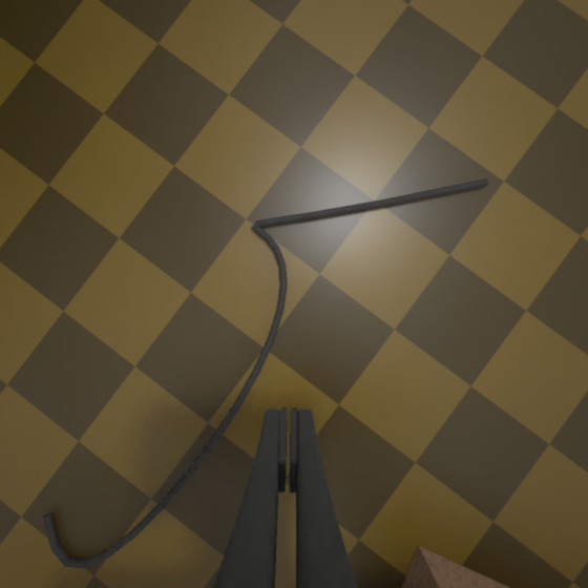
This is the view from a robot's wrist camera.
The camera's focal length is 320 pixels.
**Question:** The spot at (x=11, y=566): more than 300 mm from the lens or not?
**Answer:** nope

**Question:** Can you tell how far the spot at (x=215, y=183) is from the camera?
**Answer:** About 142 mm from the camera.

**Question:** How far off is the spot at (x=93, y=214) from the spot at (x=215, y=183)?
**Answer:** Estimated: 57 mm.

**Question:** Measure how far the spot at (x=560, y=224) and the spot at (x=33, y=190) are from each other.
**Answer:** Estimated: 237 mm.

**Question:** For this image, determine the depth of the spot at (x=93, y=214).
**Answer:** Roughly 143 mm.

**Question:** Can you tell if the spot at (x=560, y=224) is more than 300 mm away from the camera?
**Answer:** nope

